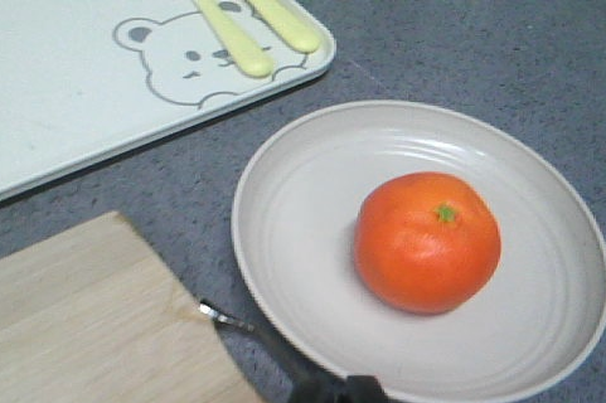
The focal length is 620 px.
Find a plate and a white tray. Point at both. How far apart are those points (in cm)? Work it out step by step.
Plate: pixel (531, 326), depth ≈ 32.5 cm
White tray: pixel (49, 87), depth ≈ 36.4 cm
Difference across the image ≈ 30.2 cm
Depth difference = 36.4 - 32.5 = 3.9 cm
Distance = sqrt(difference across the image^2 + depth difference^2) = sqrt(30.2^2 + 3.9^2) = 30.5 cm
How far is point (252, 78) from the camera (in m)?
0.399
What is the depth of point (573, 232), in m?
0.351
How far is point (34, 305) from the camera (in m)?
0.270
